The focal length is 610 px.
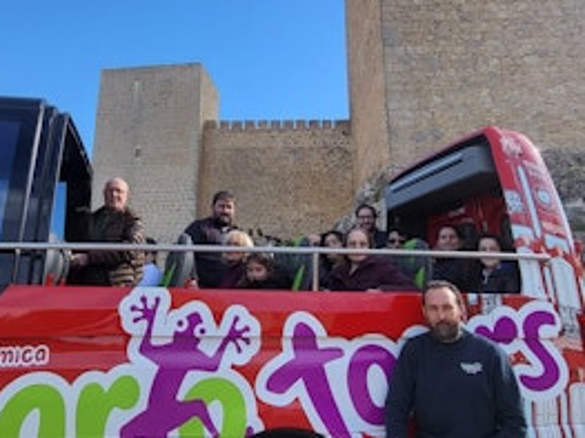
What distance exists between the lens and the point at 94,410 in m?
2.49

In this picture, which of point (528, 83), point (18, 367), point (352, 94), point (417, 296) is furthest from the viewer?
point (352, 94)

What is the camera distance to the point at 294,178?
1265 inches

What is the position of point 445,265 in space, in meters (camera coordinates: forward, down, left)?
(3.35, 0.23, -0.80)

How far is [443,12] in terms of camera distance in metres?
21.0

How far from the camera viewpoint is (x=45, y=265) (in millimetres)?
2576

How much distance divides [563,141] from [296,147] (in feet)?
48.8

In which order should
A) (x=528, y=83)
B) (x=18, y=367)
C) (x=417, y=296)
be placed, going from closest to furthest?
1. (x=18, y=367)
2. (x=417, y=296)
3. (x=528, y=83)

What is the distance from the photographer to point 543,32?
20721 mm

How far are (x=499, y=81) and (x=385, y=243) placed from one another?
1775 cm

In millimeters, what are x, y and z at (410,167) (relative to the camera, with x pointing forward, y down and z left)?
(4705, -407, -883)

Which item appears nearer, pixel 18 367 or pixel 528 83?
pixel 18 367

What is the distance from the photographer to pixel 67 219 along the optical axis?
4067 millimetres

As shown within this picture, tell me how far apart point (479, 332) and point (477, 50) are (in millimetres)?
19663

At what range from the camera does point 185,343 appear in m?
2.62

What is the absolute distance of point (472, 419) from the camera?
8.81 feet

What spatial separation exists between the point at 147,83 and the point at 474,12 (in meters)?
18.9

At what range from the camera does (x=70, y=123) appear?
3180 mm

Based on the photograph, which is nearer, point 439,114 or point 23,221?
point 23,221

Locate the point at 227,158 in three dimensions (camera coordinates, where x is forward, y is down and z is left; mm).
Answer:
(32657, -3336, 3542)

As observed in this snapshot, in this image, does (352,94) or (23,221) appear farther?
(352,94)

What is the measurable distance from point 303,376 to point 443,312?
660 millimetres

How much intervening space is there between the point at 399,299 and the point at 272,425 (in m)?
0.80
